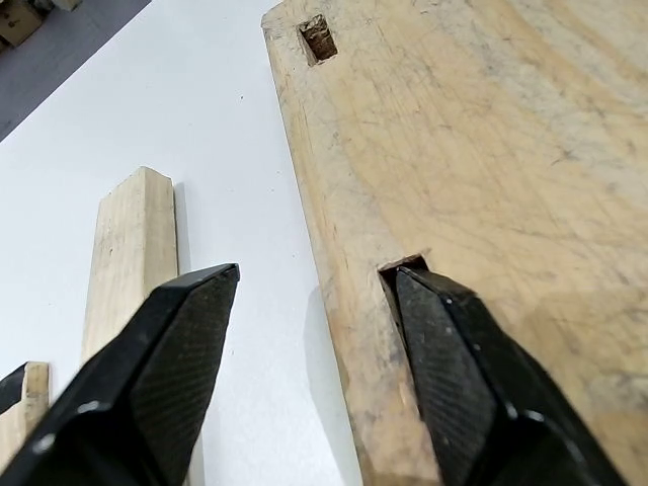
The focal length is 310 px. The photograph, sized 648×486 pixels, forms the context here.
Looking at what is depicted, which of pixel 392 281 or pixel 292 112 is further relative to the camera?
pixel 292 112

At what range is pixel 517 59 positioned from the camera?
0.12 m

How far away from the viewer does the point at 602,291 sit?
0.08 metres

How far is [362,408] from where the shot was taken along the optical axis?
85 millimetres

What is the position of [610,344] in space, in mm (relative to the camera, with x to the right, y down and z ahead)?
(75, 22, 80)

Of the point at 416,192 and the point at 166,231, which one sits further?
the point at 166,231

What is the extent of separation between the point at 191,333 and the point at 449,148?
99 millimetres

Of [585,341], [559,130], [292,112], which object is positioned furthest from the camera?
[292,112]

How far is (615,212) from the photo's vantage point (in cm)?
8.9

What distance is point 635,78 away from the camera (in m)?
0.10

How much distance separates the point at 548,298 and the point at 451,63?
10.0 cm

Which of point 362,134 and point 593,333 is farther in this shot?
point 362,134

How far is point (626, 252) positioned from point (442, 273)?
4.9 centimetres

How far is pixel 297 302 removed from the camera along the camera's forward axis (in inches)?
5.35

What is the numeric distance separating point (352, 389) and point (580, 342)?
0.195 feet

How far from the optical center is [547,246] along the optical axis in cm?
8.6

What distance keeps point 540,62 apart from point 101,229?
9.07 inches

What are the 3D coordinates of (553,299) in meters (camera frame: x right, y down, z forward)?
(0.060, 0.011, 0.081)

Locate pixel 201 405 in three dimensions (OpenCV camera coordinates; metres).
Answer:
(-0.031, 0.037, 0.077)

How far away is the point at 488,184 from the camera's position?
0.318 ft

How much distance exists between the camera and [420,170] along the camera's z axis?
10.7 centimetres

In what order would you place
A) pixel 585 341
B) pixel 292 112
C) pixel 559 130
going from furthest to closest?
1. pixel 292 112
2. pixel 559 130
3. pixel 585 341
